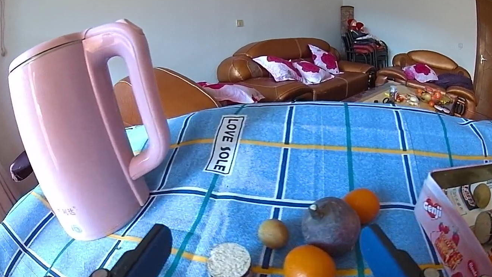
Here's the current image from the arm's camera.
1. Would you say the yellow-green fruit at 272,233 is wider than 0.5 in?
Yes.
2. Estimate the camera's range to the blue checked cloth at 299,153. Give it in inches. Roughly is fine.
I'd say 11 in.
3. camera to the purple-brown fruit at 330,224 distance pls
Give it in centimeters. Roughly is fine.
Approximately 16 cm.
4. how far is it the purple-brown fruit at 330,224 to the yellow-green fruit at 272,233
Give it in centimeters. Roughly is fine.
Close to 5 cm.
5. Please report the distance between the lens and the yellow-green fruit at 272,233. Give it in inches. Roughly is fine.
Roughly 7 in.
